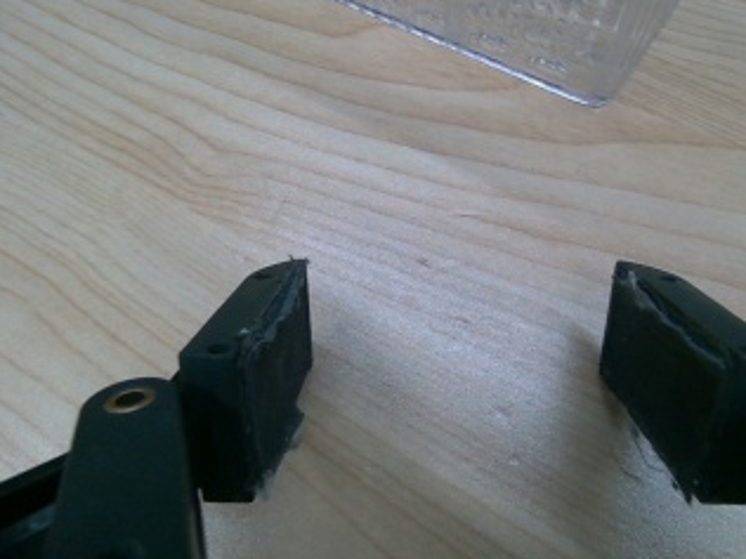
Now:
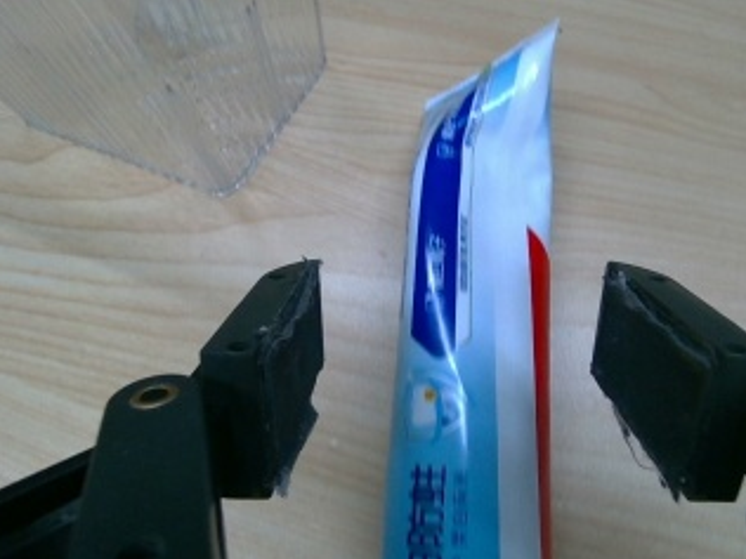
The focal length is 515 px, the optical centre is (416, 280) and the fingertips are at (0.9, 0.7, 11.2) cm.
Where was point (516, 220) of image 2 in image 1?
out of view
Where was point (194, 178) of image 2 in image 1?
[549, 80]
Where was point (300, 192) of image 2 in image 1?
[695, 117]
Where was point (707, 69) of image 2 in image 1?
out of view
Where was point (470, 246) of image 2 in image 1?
out of view
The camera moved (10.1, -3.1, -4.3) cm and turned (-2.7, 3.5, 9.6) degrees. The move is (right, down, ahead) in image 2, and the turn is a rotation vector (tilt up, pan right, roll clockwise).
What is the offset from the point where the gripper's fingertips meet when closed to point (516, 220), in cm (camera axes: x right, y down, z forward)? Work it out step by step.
In image 1: out of view, so can't triangulate
Estimated depth ~ 14.6 cm
Right of the camera = (x - centre x) * depth / focal length = (516 - 416) * 14.6 / 515 = 2.8 cm
Down from the camera = (y - centre y) * depth / focal length = (220 - 280) * 14.6 / 515 = -1.7 cm
Offset = (right, down, depth) - fingertips = (2.8, -1.7, 14.6) - (0.9, 0.7, 11.2) = (1.9, -2.4, 3.4) cm
Between the fingers? no
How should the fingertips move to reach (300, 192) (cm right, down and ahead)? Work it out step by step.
In image 1: (695, 117)
Lens distortion: small
Without the rotation = (695, 117) rotated by (2.7, -3.5, -9.6) degrees = (628, 54)
Disparity in x = 628 - 300 = 328 px
Pixels from centre = 628 - 416 = 212 px
Depth = (focal length * move right - pixels from centre * move ahead) / disparity = (515 * 10.1 - 212 * (-4.3)) / 328 = (5201.5 - (-911.6)) / 328 = 6113.1 / 328 = 18.6 cm
Right of the camera = (x - centre x) * depth / focal length = (300 - 416) * 18.6 / 515 = -4.2 cm
Down from the camera = (y - centre y) * depth / focal length = (192 - 280) * 18.6 / 515 = -3.2 cm
Offset = (right, down, depth) - fingertips = (-4.2, -3.2, 18.6) - (0.9, 0.7, 11.2) = (-5.1, -3.9, 7.4) cm
Between the fingers? no
